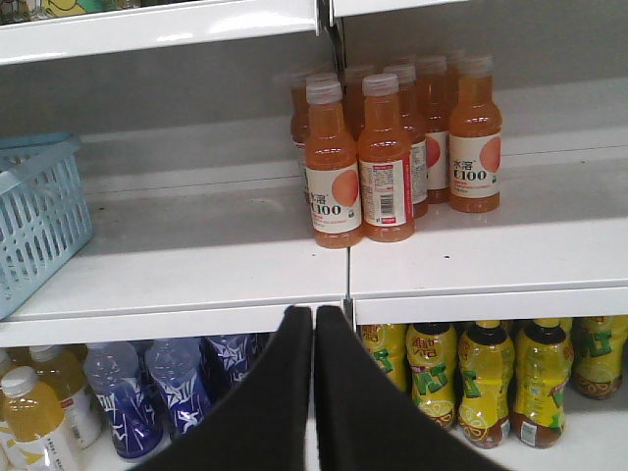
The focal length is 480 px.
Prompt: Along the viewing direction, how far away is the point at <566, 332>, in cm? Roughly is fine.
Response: 59

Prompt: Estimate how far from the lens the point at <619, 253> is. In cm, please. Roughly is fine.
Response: 51

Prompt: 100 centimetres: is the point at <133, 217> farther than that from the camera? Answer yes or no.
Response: no

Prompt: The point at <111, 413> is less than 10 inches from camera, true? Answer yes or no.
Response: no

